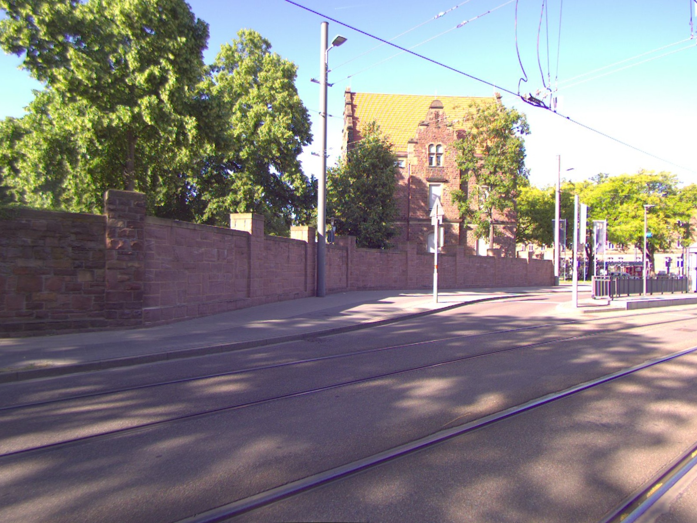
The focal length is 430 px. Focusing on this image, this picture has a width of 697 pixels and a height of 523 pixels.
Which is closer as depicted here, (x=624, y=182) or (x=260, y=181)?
(x=260, y=181)

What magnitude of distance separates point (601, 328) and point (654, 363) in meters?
4.38

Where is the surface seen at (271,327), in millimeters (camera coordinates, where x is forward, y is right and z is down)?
(9135, -1661, 1365)

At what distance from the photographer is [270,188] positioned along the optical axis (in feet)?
114

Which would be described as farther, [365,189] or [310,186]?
[310,186]

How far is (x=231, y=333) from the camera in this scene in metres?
8.37

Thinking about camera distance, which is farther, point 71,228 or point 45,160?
point 45,160

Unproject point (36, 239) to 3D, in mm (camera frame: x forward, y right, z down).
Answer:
(7834, -5918, -400)

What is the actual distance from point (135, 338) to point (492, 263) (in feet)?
90.4

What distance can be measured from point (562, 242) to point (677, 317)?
32704 mm

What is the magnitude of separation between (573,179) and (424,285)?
134 ft

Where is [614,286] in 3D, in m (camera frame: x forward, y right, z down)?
(21.77, 13.00, 1.18)

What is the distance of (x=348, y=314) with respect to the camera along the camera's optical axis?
38.1ft

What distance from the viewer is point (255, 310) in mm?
11514

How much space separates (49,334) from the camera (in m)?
7.66

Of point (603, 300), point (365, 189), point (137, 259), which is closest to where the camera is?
point (137, 259)

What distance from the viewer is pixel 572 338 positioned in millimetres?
9360

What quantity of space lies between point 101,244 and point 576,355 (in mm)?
9174

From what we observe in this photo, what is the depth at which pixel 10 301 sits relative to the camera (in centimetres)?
761

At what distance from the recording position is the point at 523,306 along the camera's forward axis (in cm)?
1604

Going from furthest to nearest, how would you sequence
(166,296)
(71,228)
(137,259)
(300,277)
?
(300,277) → (166,296) → (137,259) → (71,228)

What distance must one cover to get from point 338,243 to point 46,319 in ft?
45.0

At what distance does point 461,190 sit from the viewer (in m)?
40.9
